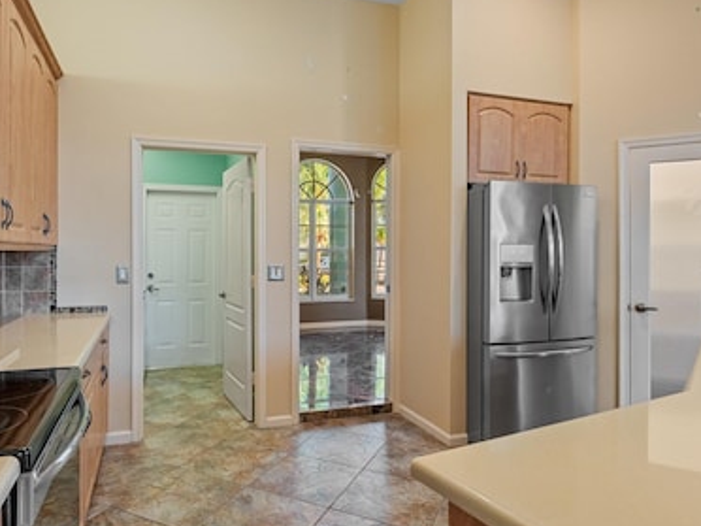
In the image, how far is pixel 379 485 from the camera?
2723 mm

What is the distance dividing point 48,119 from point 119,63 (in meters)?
0.66

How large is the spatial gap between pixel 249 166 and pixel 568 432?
2.98m

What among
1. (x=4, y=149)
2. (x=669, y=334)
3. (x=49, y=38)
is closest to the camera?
(x=4, y=149)

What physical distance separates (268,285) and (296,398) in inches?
34.0

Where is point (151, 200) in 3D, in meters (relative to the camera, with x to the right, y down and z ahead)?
(-2.11, -0.66, 4.89)

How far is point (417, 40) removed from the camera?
3.65 m

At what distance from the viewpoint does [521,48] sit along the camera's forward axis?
350 cm

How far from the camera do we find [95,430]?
2273 millimetres

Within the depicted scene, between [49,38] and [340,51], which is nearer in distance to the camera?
[49,38]

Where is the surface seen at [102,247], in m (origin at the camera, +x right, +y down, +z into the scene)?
(-1.65, -0.10, 3.05)

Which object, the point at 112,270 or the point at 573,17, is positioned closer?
the point at 112,270

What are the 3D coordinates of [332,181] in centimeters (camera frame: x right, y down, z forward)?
(-32, -126, 747)

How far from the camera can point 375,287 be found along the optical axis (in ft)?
25.7

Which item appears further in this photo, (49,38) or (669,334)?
(669,334)

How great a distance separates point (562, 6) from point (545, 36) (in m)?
0.27

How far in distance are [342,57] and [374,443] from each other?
2.82m

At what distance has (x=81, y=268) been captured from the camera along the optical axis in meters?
3.00

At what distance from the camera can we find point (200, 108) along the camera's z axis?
327 centimetres

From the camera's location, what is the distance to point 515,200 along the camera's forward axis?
321cm

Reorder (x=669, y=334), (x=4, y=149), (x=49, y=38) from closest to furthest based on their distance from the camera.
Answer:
(x=4, y=149) < (x=49, y=38) < (x=669, y=334)

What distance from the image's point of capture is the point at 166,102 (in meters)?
3.18

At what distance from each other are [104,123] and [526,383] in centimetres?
324
